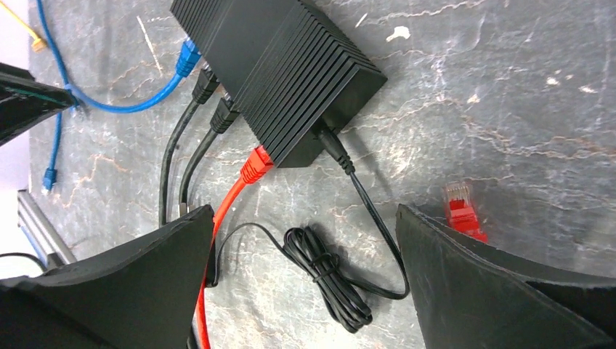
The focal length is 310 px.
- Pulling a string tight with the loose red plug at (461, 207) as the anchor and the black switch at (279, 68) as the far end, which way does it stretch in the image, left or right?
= left
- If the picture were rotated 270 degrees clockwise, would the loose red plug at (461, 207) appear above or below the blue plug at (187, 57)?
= above
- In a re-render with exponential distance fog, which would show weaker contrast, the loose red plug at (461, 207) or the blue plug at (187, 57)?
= the blue plug
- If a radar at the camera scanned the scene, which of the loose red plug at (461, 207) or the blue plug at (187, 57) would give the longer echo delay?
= the blue plug
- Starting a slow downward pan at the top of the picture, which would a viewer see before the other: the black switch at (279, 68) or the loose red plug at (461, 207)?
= the black switch
